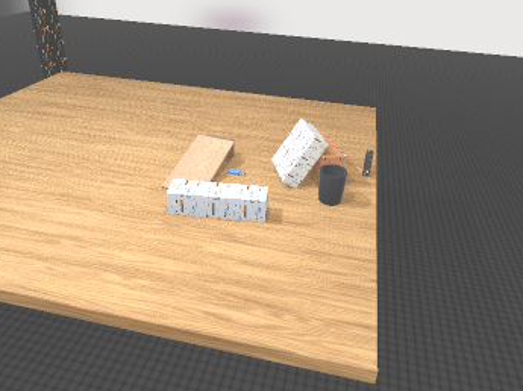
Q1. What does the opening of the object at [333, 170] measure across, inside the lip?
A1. 5.2cm

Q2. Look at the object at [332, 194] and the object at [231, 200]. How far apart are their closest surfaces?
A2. 11.5cm

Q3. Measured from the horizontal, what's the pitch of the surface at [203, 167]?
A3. 16 degrees

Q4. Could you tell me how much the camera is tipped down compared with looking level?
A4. 33 degrees

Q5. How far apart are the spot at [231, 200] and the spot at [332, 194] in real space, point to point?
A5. 22.1cm

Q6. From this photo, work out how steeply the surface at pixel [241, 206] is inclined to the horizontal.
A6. 88 degrees

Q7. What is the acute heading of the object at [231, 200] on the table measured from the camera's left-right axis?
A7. 6 degrees

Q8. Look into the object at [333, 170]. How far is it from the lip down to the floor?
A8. 6.7cm

